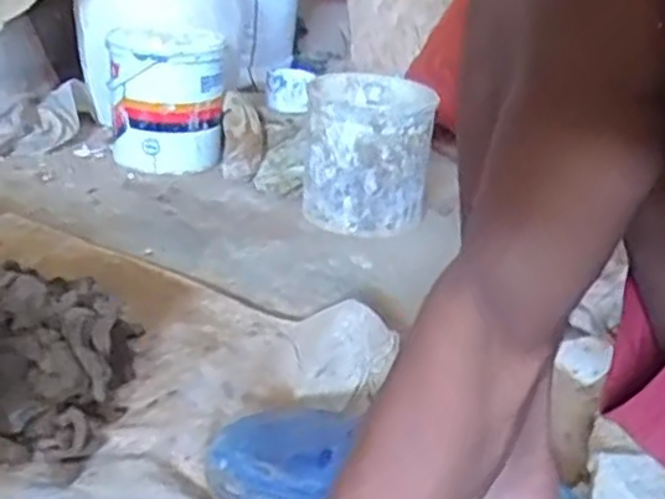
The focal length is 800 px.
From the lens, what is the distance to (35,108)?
4.410 ft

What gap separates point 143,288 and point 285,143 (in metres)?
0.415

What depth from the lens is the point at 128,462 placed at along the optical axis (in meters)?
0.630

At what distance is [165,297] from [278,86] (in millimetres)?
756

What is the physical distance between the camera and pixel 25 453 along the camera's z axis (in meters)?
0.630

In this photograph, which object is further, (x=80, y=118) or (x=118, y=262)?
(x=80, y=118)

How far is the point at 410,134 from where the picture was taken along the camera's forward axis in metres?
1.011

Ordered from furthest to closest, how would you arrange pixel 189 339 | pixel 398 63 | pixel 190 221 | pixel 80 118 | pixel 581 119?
pixel 398 63, pixel 80 118, pixel 190 221, pixel 189 339, pixel 581 119

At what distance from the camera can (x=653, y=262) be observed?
474 mm

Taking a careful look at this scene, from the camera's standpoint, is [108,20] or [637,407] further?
[108,20]

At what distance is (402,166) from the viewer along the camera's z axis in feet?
3.387

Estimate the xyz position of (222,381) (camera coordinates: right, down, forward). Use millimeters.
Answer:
(-98, 119, 726)

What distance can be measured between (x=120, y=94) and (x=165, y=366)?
553mm

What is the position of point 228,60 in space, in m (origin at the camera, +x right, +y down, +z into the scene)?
(-0.156, -0.285, 1.216)

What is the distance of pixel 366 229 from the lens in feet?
3.460

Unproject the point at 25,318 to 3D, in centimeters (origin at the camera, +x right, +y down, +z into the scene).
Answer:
(-24.7, 5.6, 66.0)

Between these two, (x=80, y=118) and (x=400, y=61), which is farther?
(x=400, y=61)

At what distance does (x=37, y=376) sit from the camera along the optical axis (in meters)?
0.650

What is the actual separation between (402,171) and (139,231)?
34.5 cm

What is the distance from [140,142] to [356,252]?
0.381 meters

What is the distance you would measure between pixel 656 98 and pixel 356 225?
30.90 inches

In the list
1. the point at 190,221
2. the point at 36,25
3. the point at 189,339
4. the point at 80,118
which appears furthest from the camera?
the point at 80,118

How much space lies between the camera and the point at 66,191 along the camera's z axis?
1.117m
